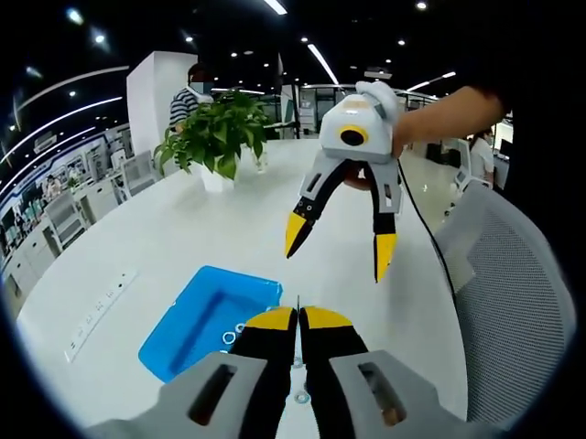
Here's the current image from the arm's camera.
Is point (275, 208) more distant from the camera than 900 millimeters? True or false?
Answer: False.
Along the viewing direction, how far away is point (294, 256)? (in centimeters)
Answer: Point (294, 256) sits about 33.8 centimeters away.
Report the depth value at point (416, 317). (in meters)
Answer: Roughly 0.205 meters.
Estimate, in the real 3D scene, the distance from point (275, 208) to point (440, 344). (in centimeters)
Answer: Approximately 46.2 centimeters.
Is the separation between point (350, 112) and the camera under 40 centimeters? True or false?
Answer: True.
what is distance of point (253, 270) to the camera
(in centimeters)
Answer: The camera is 31.2 centimeters from point (253, 270).
